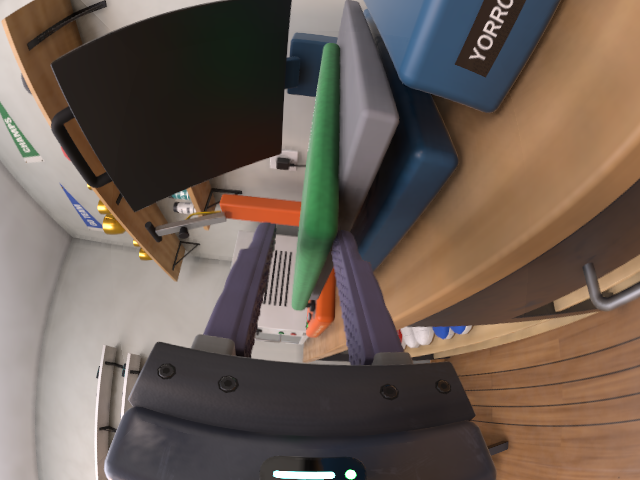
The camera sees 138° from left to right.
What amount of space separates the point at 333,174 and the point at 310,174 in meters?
0.014

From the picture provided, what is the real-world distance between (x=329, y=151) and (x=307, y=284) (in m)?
0.109

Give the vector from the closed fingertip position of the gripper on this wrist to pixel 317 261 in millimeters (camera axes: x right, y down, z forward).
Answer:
(8, 15, 1)

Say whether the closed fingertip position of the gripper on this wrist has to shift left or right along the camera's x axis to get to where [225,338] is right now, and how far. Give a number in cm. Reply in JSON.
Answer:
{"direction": "left", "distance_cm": 1.8}

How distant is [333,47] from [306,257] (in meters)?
0.231

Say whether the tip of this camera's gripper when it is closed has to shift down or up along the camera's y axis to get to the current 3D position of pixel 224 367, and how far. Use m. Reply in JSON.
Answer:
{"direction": "down", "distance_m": 0.031}

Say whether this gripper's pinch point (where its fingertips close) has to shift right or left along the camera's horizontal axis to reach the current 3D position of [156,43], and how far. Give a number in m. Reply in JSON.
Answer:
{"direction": "left", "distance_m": 0.181}

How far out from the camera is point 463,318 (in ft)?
0.819

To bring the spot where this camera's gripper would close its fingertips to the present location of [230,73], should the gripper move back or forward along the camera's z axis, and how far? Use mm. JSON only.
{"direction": "forward", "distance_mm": 136}

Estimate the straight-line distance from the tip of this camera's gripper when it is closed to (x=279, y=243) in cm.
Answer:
87.9

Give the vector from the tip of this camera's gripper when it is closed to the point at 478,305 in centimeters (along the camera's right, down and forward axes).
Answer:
(15.0, 5.9, 3.5)

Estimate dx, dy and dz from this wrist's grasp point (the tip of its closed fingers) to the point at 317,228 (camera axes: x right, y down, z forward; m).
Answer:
(0.008, -0.005, -0.031)

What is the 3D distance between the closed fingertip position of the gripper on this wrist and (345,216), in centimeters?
3.6

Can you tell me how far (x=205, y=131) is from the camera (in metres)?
0.365

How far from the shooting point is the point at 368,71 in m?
0.132

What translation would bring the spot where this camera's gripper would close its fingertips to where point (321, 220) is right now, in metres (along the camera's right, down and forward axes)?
(0.010, -0.009, -0.030)

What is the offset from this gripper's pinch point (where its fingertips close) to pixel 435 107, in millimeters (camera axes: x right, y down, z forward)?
(97, -99, 3)

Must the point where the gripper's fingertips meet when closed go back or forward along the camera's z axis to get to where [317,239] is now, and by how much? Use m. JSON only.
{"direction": "back", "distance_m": 0.027}

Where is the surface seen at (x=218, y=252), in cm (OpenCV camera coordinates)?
(-56.6, 7.0, 141.2)

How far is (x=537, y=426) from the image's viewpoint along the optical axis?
0.586 metres
